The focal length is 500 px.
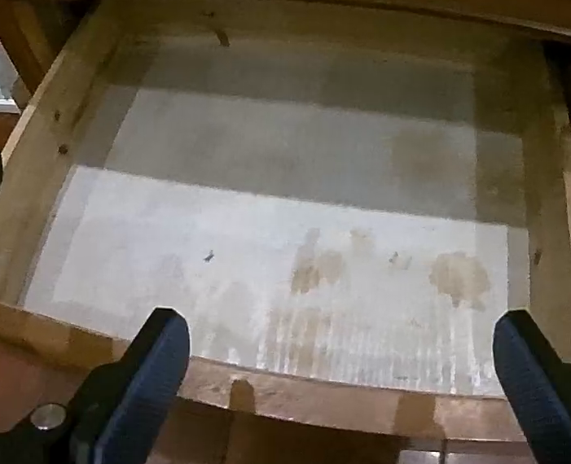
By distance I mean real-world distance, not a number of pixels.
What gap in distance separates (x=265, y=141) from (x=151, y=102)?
0.347 feet

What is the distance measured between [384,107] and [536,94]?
0.12m

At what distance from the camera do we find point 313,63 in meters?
0.40

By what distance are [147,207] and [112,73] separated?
0.14 meters

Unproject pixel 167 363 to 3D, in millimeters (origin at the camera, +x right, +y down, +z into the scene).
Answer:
(-26, 29, 104)

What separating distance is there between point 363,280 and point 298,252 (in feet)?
0.15

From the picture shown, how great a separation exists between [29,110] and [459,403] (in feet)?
1.04

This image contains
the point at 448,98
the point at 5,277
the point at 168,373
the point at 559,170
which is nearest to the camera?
the point at 168,373

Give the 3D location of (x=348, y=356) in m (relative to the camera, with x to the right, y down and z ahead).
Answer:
(0.036, 0.075, 0.290)

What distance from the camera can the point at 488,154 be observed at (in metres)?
0.34

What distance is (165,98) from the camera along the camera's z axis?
15.38 inches

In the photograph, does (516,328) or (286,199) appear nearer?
(516,328)

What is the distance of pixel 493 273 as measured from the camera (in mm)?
304

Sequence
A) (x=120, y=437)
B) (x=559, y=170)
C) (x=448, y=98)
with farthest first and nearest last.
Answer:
(x=448, y=98)
(x=559, y=170)
(x=120, y=437)

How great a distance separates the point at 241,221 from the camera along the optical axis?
337 millimetres

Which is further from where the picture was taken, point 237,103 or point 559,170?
point 237,103

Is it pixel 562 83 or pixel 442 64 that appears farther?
pixel 442 64

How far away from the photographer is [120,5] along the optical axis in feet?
1.25

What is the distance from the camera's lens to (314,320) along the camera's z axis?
0.30 metres

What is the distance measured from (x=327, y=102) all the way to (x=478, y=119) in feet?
0.39

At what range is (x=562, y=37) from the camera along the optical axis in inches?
8.66

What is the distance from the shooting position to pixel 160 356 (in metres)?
0.10

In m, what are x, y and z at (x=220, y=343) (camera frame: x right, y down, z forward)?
(-0.040, 0.068, 0.301)
